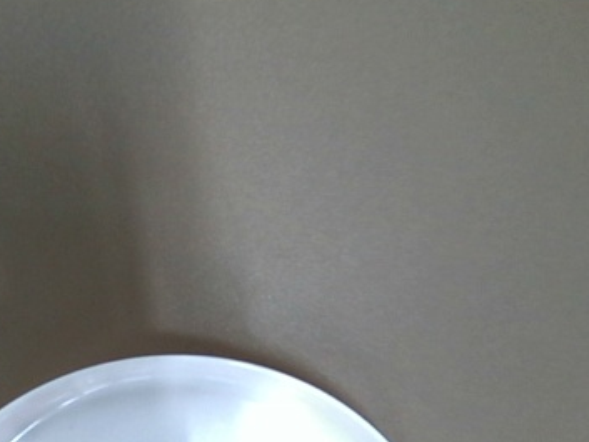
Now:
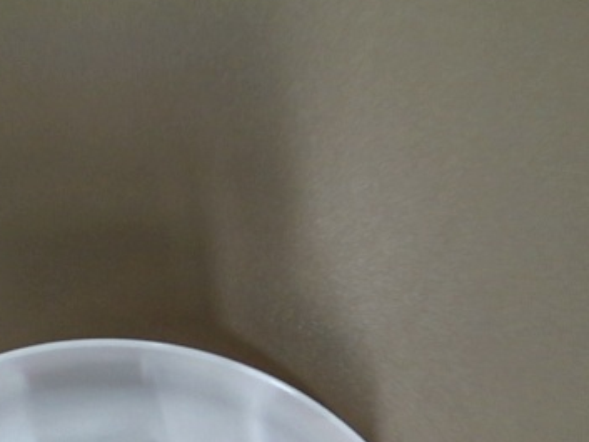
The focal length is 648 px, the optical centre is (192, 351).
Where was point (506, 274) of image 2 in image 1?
[492, 301]
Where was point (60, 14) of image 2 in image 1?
[136, 80]
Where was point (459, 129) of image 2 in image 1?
[458, 184]
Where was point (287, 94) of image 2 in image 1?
[322, 152]
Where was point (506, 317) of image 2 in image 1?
[491, 336]
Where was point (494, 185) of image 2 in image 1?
[484, 230]
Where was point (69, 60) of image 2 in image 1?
[142, 119]
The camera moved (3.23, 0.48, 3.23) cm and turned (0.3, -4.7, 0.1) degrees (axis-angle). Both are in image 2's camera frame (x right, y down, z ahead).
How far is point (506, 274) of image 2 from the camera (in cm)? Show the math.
In image 1: (492, 301)
Lens distortion: small
Without the rotation = (492, 301) rotated by (-0.3, 4.7, -0.1) degrees = (559, 302)
Disparity in x = 559 - 506 = 53 px
Pixels from centre = 559 - 192 = 367 px
Depth = (focal length * move right - pixels from centre * move ahead) / disparity = (648 * 3.23 - 367 * 3.23) / 53 = (2093.04 - 1185.41) / 53 = 907.63 / 53 = 17.1 cm
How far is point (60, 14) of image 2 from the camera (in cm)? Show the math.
In image 1: (136, 80)
Lens distortion: small
Without the rotation = (136, 80) rotated by (-0.3, 4.7, -0.1) degrees = (189, 85)
Disparity in x = 189 - 60 = 129 px
Pixels from centre = 189 - 192 = -3 px
Depth = (focal length * move right - pixels from centre * move ahead) / disparity = (648 * 3.23 - (-3) * 3.23) / 129 = (2093.04 - (-9.69)) / 129 = 2102.73 / 129 = 16.3 cm
